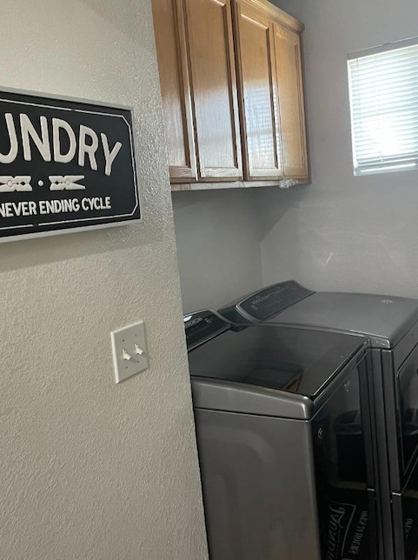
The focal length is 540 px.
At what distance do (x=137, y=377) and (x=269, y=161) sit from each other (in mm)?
1198

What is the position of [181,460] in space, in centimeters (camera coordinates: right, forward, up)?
(-6, 121, -40)

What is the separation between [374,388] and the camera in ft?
5.88

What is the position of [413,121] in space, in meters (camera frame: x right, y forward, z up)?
(0.82, 2.22, 0.64)

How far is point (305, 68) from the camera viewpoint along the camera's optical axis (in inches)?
93.5

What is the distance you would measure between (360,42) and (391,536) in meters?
1.86

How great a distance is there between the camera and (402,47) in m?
2.18

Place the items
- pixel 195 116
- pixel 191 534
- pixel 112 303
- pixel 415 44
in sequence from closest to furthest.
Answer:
pixel 112 303
pixel 191 534
pixel 195 116
pixel 415 44

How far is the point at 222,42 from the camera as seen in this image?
1701 millimetres

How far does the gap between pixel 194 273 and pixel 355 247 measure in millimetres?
778

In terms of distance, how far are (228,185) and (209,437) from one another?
823mm

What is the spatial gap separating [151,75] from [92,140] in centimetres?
28

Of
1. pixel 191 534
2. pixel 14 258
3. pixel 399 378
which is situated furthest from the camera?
pixel 399 378

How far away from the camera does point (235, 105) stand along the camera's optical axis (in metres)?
1.78

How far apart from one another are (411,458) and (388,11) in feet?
5.56

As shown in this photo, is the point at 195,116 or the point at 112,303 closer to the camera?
the point at 112,303

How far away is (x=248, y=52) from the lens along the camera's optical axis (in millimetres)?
1855

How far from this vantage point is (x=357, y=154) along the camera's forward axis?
92.7 inches

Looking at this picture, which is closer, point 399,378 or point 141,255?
point 141,255

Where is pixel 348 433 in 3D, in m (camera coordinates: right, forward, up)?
(0.36, 1.45, -0.40)

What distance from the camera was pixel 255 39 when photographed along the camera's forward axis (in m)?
1.91

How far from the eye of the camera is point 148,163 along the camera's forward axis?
3.61 feet

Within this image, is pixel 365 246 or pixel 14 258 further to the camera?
pixel 365 246
